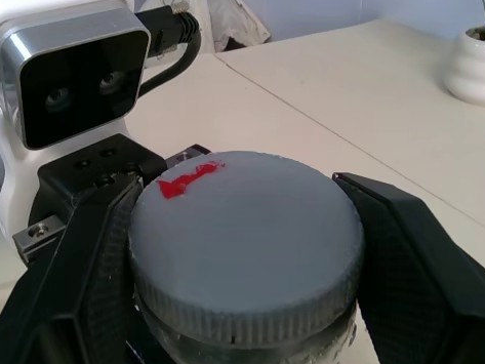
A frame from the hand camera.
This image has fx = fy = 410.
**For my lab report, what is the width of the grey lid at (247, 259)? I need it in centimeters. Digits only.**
4.4

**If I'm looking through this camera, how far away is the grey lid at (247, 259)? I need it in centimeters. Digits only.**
7.4

